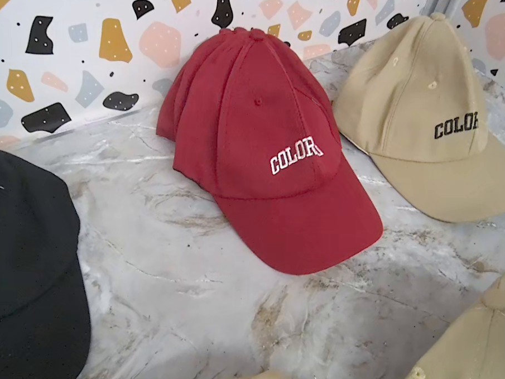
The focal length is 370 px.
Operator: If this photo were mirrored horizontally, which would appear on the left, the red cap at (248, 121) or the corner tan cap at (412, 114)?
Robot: the corner tan cap
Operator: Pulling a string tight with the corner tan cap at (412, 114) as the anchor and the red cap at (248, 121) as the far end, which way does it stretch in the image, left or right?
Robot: left
